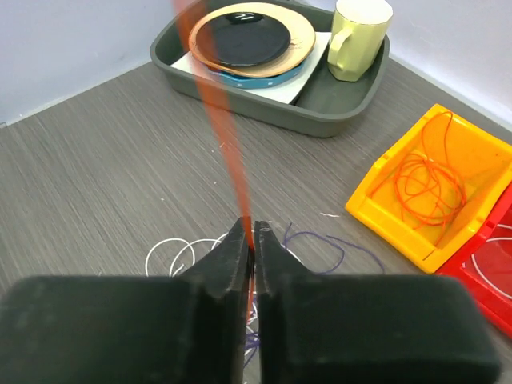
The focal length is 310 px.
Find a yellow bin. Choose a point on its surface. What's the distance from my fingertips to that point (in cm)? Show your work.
Where the fingertips would meet: pixel (251, 229), depth: about 14.9 cm
Yellow bin: pixel (481, 158), depth: about 39.1 cm
Ahead = object depth - fingertip depth = 39.1 - 14.9 = 24.2 cm
Right of the fingertips: about 28.5 cm
Down from the fingertips: about -6.0 cm
Total distance = sqrt(ahead^2 + right^2 + down^2) = sqrt(24.2^2 + 28.5^2 + (-6.0)^2) = 37.9 cm
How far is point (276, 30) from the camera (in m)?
0.505
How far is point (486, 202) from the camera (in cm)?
32.7
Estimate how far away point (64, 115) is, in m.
0.495
